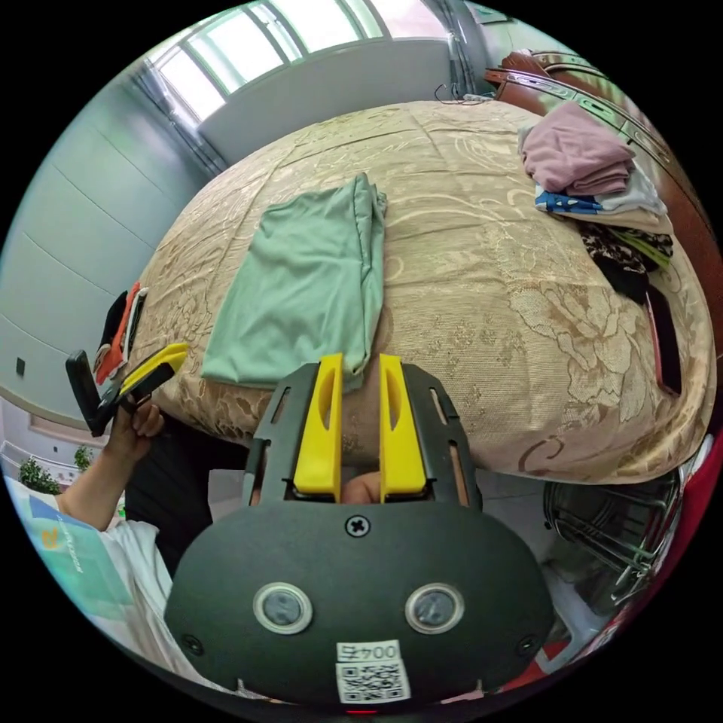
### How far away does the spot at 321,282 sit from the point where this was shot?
27.6 cm

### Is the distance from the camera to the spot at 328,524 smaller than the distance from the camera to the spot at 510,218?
Yes

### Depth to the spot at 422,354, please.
22.5 cm

